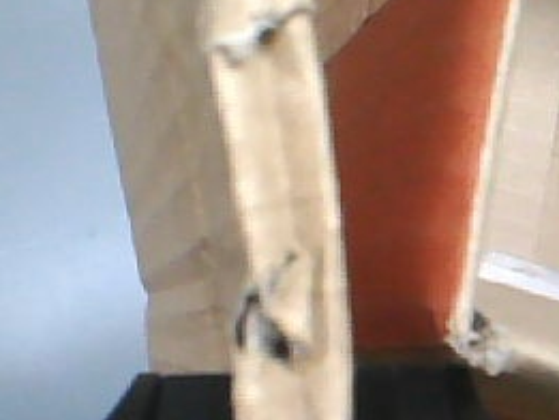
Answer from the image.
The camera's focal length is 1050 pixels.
Operator: Between point [303, 187] and point [397, 247], what's the distance? (Unit: centimetres) Digits only.
Robot: 5
Operator: Which of point [397, 247] and point [369, 88] is at the front, depth-wise?
Robot: point [397, 247]
Operator: What's the distance from my viewpoint to point [418, 296]? (Unit: centimetres) Digits only.
Robot: 14
Operator: Find the depth of point [298, 316]. (Unit: centimetres) Digits only.
Robot: 9
Operator: Can you estimate how far point [418, 296] is from point [131, 161]? (Unit: centimetres) Digits only.
Robot: 6
